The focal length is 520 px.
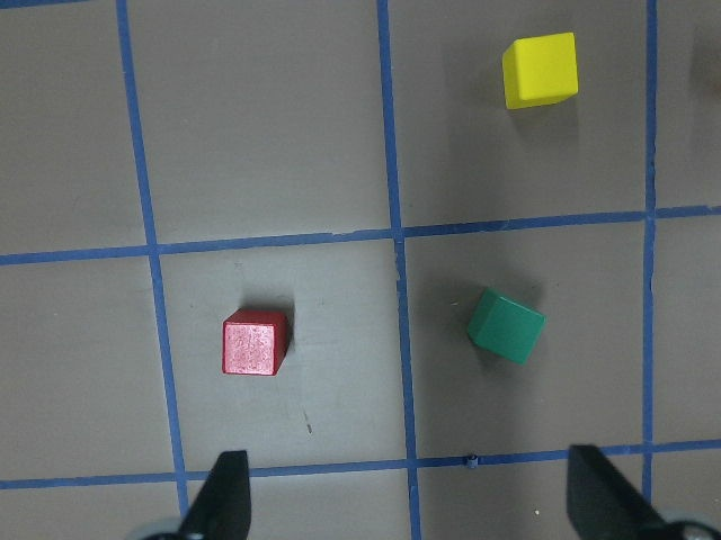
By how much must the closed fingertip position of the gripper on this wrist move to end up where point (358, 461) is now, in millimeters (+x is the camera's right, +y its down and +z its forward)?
(-17, 138, 378)

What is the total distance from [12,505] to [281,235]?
1.345ft

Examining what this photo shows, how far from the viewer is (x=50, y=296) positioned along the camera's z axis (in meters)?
0.517

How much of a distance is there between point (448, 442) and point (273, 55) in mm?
414

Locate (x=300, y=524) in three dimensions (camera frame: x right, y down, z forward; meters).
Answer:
(-0.066, 0.266, 0.549)

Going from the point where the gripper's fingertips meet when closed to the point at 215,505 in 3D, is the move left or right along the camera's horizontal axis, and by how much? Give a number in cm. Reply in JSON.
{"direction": "left", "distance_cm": 4.5}

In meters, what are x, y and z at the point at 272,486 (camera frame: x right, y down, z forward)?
(-0.095, 0.223, 0.544)

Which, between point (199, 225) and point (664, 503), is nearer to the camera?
point (199, 225)

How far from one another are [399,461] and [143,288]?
0.311 metres

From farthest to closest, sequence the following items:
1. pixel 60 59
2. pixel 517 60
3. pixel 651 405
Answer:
pixel 651 405
pixel 60 59
pixel 517 60

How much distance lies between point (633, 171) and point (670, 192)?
0.137 ft

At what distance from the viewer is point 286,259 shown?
509 millimetres

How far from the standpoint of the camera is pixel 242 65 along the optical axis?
0.483m

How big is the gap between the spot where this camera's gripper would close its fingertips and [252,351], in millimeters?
332

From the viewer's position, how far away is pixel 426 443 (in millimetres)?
534

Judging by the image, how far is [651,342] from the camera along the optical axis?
1.693 feet

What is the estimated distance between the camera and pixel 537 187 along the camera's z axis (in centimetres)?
49.5

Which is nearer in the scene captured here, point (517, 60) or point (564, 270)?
point (517, 60)

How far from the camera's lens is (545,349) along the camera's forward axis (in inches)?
20.39

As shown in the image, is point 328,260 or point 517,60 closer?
point 517,60

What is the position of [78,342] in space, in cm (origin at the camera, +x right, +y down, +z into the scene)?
(-28.6, 7.1, 52.4)

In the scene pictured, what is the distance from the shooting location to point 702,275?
0.506m

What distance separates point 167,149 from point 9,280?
8.19 inches

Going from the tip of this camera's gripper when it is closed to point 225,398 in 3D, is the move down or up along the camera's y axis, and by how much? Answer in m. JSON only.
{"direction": "down", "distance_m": 0.071}

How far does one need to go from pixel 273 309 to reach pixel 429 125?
23.3 cm

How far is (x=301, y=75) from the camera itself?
0.483m

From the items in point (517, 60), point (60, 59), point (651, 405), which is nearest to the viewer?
point (517, 60)
